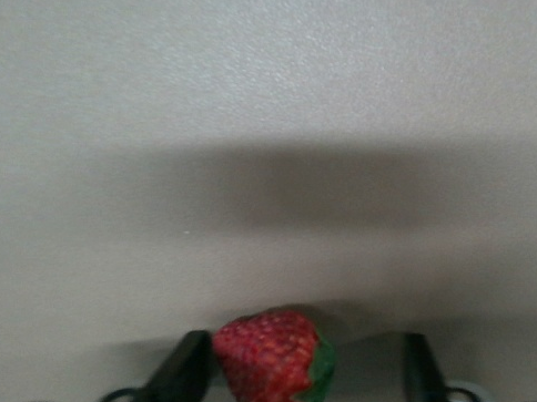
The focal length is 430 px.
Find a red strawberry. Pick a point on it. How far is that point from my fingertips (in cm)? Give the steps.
Where the fingertips would meet: at (306, 350), depth: about 16.4 cm
Red strawberry: at (276, 360), depth: about 12.5 cm
Forward = object depth - fingertip depth = 12.5 - 16.4 = -3.9 cm
Right of the fingertips: about -0.6 cm
Down from the fingertips: about -1.2 cm
Straight-line distance = sqrt(forward^2 + right^2 + down^2) = sqrt((-3.9)^2 + (-0.6)^2 + (-1.2)^2) = 4.1 cm
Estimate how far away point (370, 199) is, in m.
0.142
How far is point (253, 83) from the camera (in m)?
0.135
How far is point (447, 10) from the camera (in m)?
0.133
